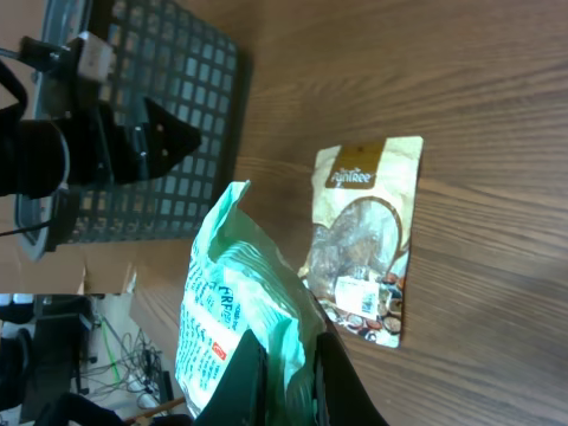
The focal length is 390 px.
Measure the point at [353, 205] to the point at [560, 302], straight line. I need it in centimeters.
22.0
I want the one farther from the camera, the point at [353, 205] or the point at [118, 391].
point at [118, 391]
When you look at this picture and think about how far things are from the camera, which would you say is nearer, the point at [490, 211] or the point at [37, 149]?
point at [37, 149]
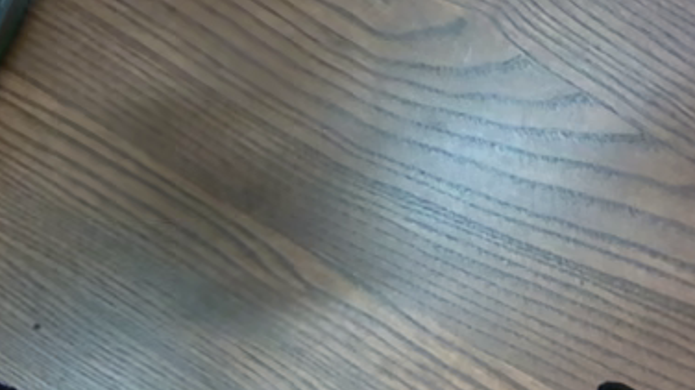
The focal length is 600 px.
Measure the point at [34, 339] to the point at [209, 156], straight line. I need it in centimeters.
12.0
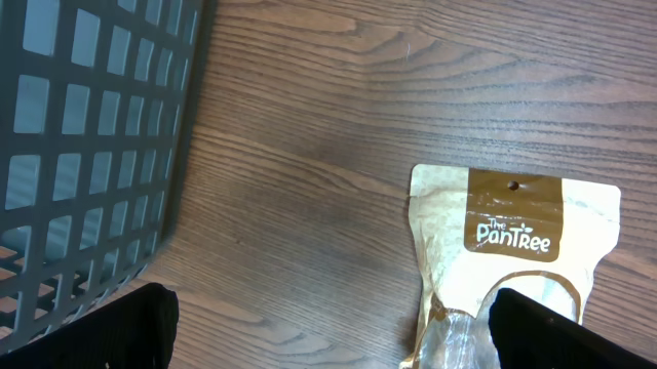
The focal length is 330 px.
Measure the point at [39, 315] to the point at [456, 250], straight line. I need it in centimeters.
26.8
